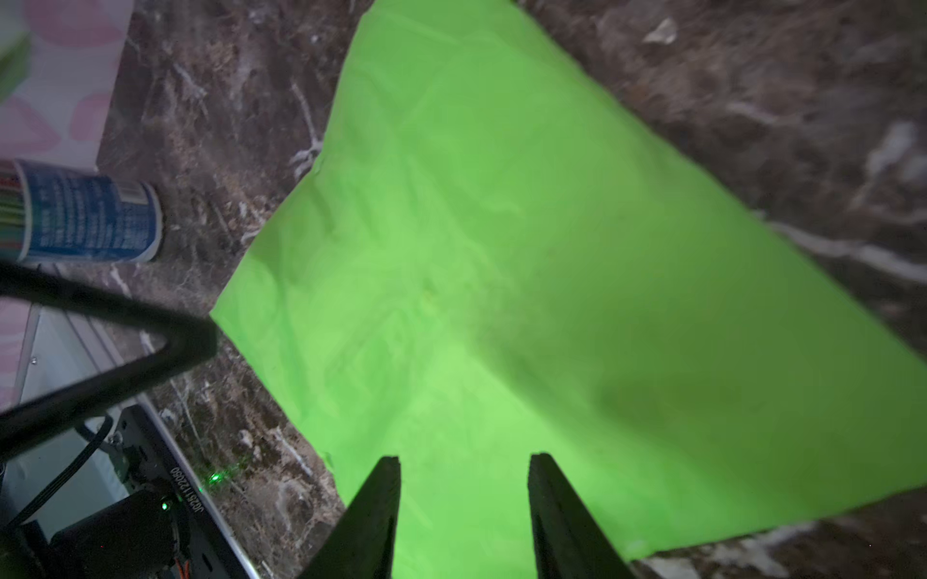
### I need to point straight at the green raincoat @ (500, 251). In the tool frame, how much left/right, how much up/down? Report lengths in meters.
The in-plane displacement from the gripper axis to the green raincoat @ (500, 251) amounts to 0.017 m to the right and 0.040 m up.

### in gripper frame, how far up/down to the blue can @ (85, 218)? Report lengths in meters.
The up/down move of the end effector in its own frame that lines it up with the blue can @ (85, 218) is 0.027 m up.

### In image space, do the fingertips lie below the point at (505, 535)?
No.

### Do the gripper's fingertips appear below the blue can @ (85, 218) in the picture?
Yes.

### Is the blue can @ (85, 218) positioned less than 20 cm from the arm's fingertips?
No

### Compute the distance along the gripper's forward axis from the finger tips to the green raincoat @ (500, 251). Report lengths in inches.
About 2.7 in.

